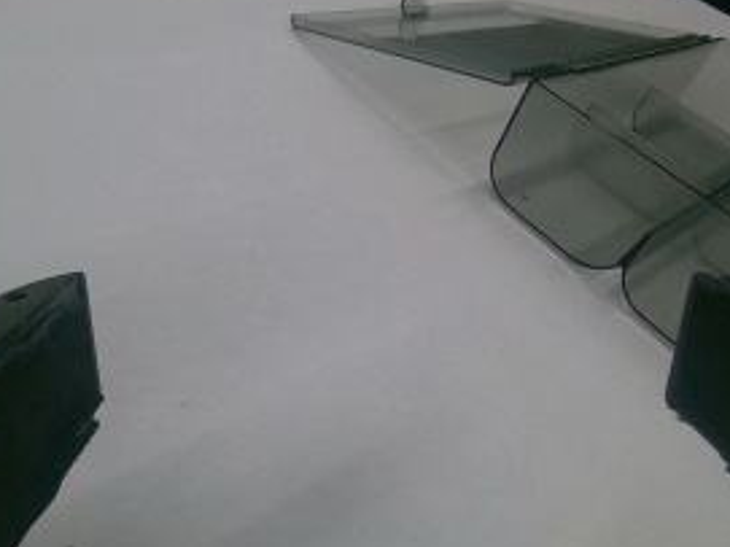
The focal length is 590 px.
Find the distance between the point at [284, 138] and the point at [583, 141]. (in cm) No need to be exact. Around 10 cm.
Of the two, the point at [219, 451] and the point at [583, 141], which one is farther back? The point at [583, 141] lies farther out.
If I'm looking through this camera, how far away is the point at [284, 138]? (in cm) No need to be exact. 21 cm.
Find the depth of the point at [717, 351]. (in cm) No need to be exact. Estimated at 8 cm.
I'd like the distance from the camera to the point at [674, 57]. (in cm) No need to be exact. Roughly 28 cm from the viewpoint.
